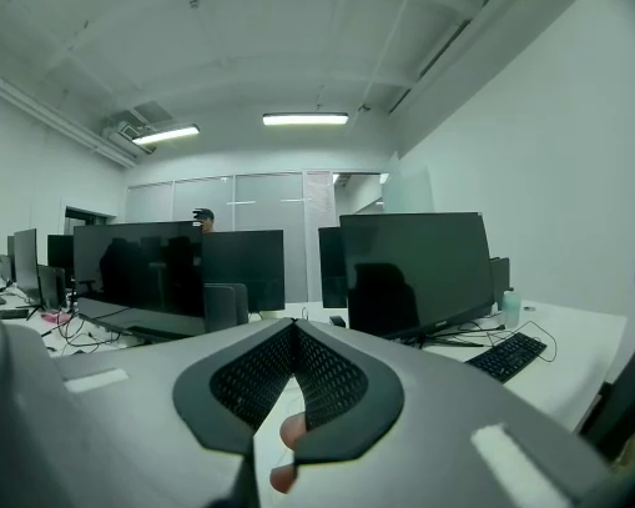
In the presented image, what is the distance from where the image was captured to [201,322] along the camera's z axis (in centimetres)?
44.8

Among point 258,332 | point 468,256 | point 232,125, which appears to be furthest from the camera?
point 232,125

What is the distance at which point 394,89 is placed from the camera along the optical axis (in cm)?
233.3

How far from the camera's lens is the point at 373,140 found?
294.6cm

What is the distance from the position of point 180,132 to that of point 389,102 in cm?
352.2

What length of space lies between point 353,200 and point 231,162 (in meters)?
2.20

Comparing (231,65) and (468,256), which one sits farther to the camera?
(231,65)

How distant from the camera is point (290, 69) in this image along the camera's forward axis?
1738 mm

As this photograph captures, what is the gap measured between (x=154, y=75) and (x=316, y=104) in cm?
258.4

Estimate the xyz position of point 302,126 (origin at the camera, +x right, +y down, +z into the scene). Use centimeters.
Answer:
(-22.0, -215.5, 277.4)

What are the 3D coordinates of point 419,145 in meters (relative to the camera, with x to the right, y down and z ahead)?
(1.530, -1.524, 2.334)

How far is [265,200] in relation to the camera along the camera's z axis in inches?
109.97

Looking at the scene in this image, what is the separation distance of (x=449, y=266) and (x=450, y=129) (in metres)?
2.15

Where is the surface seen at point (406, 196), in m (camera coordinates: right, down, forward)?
(1.232, -0.760, 2.428)

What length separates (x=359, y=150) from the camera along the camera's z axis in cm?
292.7

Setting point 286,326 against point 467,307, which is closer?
point 286,326

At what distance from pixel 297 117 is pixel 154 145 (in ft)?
9.40

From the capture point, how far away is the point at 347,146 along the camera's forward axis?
2.90 m

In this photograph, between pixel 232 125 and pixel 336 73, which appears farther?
pixel 232 125

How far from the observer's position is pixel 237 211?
8.999ft

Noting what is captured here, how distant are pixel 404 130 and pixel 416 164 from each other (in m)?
0.71

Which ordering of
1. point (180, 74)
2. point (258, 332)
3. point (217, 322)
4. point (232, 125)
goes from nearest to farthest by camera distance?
point (258, 332)
point (217, 322)
point (180, 74)
point (232, 125)

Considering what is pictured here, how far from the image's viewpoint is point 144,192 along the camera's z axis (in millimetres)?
2495
